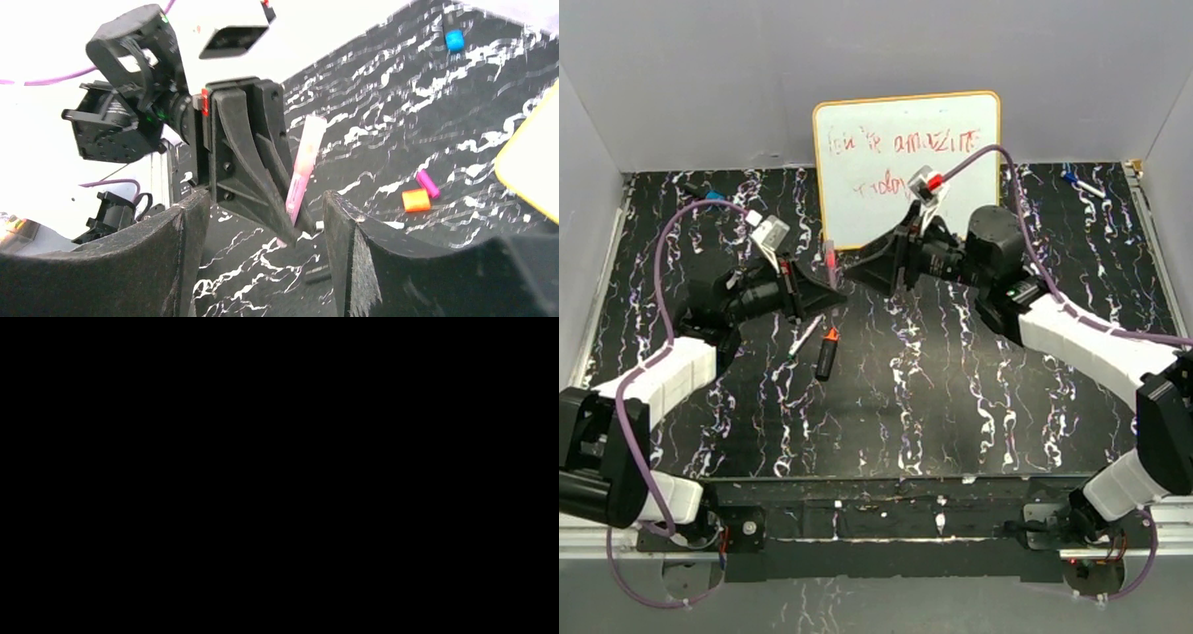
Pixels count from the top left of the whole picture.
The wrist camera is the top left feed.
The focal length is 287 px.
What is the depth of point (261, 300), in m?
0.397
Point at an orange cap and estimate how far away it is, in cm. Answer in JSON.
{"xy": [416, 200], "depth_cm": 37.6}
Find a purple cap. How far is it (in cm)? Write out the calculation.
Pixel: (428, 182)
Edge pixels: (418, 171), (437, 198)
Apparent size = √((437 - 418)² + (198 - 171)²) = 33 px
True size ≈ 4.3 cm
Depth = focal length × true size / apparent size = 287 × 4.3 / 33 = 37.4 cm
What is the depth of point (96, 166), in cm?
72.8
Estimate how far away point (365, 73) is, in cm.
58.1
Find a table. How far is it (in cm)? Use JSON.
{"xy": [369, 118], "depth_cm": 50.6}
